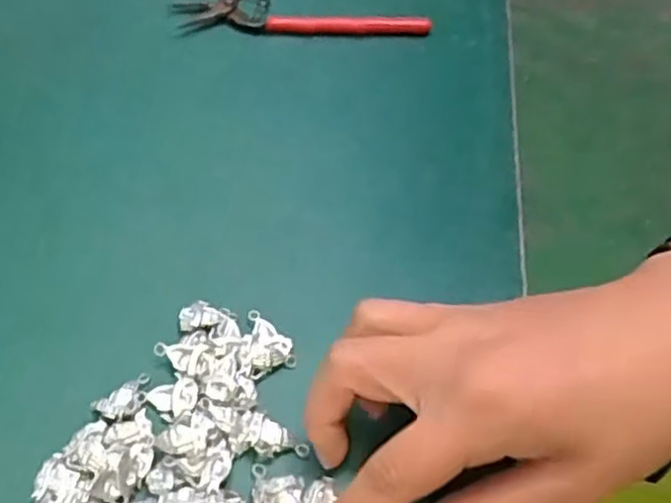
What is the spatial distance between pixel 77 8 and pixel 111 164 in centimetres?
15.3

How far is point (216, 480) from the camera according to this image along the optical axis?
0.772ft

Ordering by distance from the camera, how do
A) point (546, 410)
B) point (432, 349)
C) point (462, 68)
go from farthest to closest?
1. point (462, 68)
2. point (432, 349)
3. point (546, 410)

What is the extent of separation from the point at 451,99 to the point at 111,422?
246mm

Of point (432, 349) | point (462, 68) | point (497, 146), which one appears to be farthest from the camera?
point (462, 68)

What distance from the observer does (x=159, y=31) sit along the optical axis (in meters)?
0.416

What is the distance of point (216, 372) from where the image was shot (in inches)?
10.36

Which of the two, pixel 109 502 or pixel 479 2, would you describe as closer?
pixel 109 502

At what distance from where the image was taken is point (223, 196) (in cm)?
33.3

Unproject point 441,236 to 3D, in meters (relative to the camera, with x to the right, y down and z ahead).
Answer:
(0.048, -0.008, 0.329)

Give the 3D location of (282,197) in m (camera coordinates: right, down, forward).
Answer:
(-0.025, -0.026, 0.335)

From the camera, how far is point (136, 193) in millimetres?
330

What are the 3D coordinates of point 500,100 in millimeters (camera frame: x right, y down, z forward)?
(89, -83, 393)

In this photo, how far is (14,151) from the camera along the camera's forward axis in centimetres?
34.2

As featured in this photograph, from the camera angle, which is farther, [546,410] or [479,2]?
[479,2]

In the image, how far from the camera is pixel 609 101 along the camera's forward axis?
5.377 ft

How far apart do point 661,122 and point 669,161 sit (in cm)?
9.2

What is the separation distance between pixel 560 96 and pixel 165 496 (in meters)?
1.599

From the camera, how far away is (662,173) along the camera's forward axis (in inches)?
63.18

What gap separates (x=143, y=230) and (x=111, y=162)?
0.048m

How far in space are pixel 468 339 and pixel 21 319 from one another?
177mm

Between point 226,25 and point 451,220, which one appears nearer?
point 451,220

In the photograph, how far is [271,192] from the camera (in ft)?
1.102
